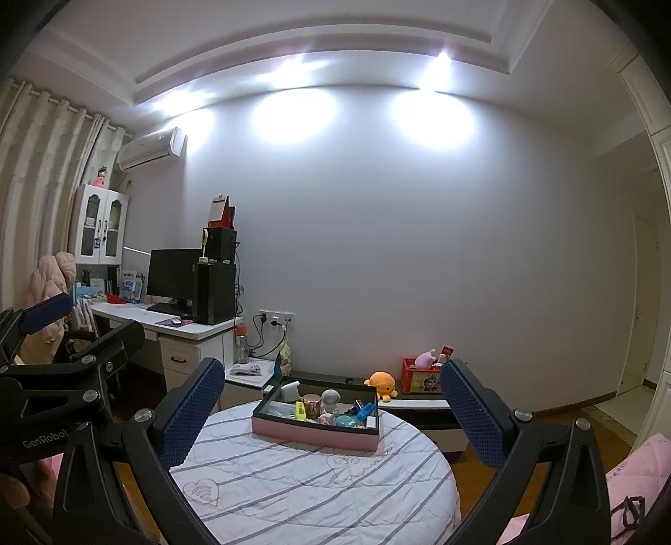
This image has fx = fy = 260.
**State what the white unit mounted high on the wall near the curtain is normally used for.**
It is an air conditioner, used to cool or heat the room.

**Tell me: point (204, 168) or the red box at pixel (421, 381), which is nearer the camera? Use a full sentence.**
For point (204, 168) versus the red box at pixel (421, 381), closer to the camera is the red box at pixel (421, 381).

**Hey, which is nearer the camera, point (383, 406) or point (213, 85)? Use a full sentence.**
Between point (383, 406) and point (213, 85), the one that comes first in depth is point (383, 406).

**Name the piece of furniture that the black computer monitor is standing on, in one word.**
Desk

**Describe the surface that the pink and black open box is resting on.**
A white quilted cloth with stripes

